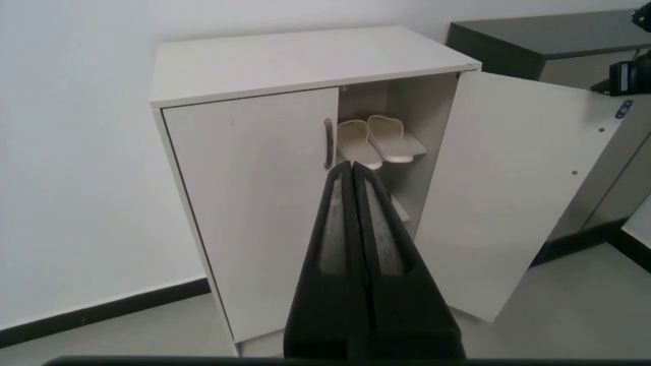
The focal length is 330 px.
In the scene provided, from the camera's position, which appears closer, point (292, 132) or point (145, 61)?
point (292, 132)

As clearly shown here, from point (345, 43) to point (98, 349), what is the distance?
2.976 feet

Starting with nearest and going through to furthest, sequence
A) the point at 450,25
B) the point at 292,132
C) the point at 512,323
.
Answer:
the point at 292,132 → the point at 450,25 → the point at 512,323

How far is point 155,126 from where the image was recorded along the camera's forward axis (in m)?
0.62

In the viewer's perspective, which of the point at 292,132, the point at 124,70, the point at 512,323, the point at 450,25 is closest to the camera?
the point at 292,132

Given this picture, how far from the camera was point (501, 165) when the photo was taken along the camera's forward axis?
54.0 cm

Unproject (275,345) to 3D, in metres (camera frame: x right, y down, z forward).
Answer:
(-0.119, 0.391, 0.820)

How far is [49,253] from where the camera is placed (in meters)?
0.71

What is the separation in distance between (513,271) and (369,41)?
503 mm

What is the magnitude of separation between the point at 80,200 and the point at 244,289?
1.254 feet

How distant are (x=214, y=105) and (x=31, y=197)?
50.8 cm

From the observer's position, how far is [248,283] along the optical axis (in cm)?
59.7

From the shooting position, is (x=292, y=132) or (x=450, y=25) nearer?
(x=292, y=132)

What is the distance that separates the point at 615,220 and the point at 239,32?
1.26m

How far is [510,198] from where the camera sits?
553 millimetres

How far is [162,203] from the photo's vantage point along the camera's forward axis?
73.0 cm

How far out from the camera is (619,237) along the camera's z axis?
1.16m

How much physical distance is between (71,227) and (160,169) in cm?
22.7

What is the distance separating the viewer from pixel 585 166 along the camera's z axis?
0.49m

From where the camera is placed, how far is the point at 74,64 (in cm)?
53.0

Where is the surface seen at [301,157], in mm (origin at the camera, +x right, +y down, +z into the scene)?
(-31, -42, 472)

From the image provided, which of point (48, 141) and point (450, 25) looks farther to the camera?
point (450, 25)

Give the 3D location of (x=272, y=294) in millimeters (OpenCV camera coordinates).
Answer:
(-100, 209, 649)
